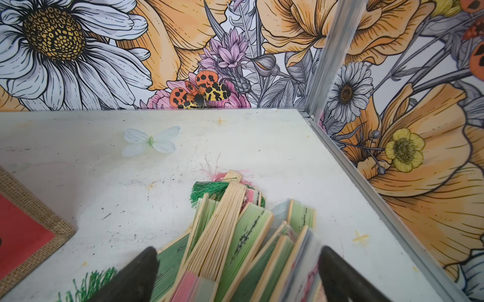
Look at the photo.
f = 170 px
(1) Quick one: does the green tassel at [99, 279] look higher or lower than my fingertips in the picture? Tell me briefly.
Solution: The green tassel at [99, 279] is lower in the picture.
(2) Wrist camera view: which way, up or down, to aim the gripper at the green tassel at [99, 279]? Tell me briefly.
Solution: Head down to aim at the green tassel at [99, 279].
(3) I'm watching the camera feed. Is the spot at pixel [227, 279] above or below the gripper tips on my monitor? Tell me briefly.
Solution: In the frame, the spot at pixel [227, 279] is below the gripper tips.
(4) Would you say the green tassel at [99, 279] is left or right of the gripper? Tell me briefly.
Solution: For the green tassel at [99, 279], it's left.
